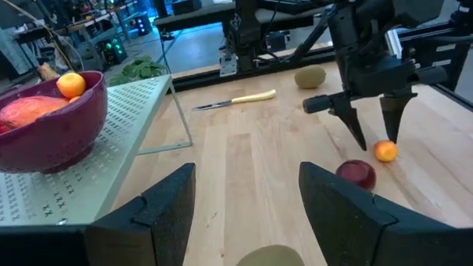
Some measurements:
Compared with the jaws, the dark red ball fruit near 356,170 is off to the right.
The distance separating the purple perforated bowl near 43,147 from the fingertips is 20.1 cm.
In this image, the red-orange oblong fruit near 28,108 sits on the gripper's left.
